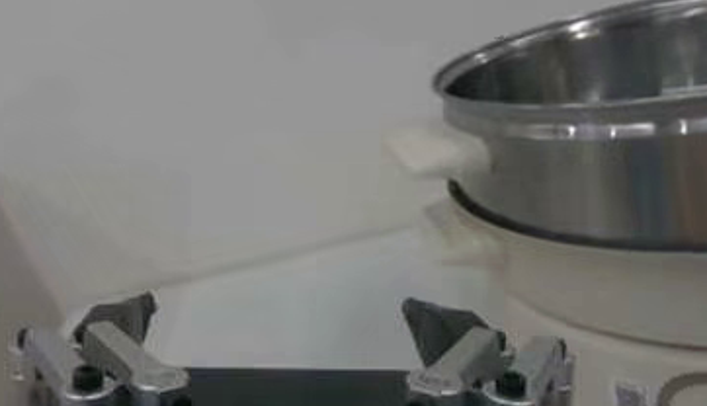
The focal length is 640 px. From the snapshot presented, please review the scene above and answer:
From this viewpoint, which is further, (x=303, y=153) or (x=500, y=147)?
(x=303, y=153)

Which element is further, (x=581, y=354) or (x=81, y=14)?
(x=81, y=14)

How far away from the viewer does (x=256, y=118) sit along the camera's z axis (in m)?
0.711

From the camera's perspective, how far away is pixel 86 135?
0.699 meters

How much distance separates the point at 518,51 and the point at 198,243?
421 millimetres

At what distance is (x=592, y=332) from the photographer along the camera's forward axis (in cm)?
38.3

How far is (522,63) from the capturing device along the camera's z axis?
0.529 meters

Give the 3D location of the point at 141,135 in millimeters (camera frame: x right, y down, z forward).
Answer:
(-242, -76, 705)

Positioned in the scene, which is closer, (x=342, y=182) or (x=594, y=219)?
(x=594, y=219)

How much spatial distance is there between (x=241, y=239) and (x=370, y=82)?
0.770 feet

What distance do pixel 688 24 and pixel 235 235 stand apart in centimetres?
48.9

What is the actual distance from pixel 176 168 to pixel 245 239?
116 millimetres

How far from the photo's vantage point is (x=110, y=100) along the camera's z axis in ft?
2.258

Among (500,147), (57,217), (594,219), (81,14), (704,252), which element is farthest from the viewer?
(57,217)

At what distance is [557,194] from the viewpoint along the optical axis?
349 millimetres

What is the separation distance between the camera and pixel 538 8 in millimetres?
700

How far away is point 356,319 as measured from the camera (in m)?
0.617

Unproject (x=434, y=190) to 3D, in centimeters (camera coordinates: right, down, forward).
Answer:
(9.0, -1.6, 75.9)

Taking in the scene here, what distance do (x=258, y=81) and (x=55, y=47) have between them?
0.230m

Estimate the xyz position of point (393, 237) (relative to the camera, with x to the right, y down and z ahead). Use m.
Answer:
(0.043, 0.037, 0.753)

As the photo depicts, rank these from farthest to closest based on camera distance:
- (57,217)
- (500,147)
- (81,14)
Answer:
(57,217)
(81,14)
(500,147)

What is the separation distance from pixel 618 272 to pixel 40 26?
61.0 cm

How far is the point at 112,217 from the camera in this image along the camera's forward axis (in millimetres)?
733
